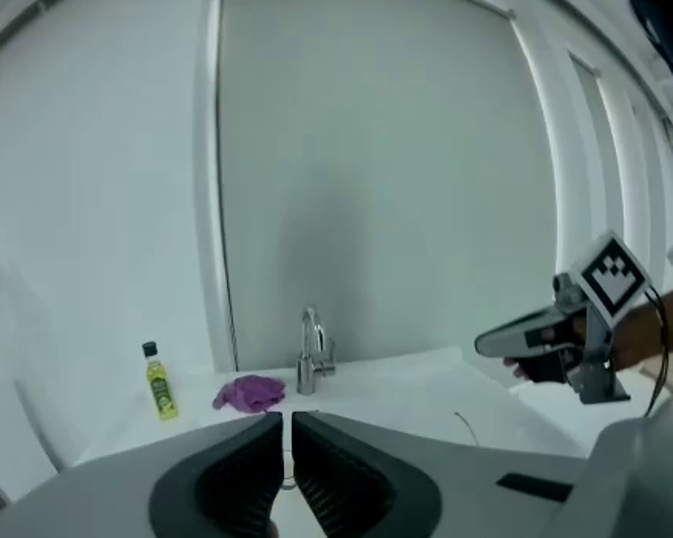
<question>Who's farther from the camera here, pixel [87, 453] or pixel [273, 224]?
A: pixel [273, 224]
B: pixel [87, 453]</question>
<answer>A</answer>
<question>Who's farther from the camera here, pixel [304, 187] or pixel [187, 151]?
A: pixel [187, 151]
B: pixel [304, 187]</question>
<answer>B</answer>
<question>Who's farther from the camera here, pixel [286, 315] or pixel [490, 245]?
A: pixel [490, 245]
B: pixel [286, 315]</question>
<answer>A</answer>
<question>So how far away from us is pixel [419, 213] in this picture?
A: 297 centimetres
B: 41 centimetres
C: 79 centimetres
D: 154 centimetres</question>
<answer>C</answer>
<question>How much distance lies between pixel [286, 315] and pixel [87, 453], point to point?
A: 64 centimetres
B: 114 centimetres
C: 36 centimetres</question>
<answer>A</answer>
